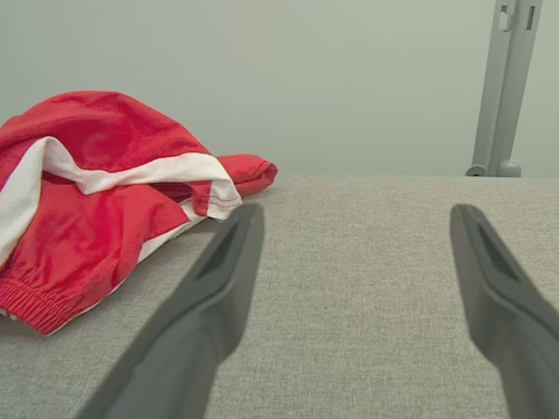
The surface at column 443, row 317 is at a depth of 27.5 centimetres.
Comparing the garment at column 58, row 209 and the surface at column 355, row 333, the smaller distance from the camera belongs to the surface at column 355, row 333.
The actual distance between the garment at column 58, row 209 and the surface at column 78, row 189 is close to 3.5 centimetres.
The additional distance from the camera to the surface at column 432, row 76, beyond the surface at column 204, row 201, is 34.4 centimetres.
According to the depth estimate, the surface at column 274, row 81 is 74.6 centimetres from the camera.
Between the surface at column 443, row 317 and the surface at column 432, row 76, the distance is 53.7 centimetres.
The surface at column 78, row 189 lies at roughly 35.0 centimetres from the camera.
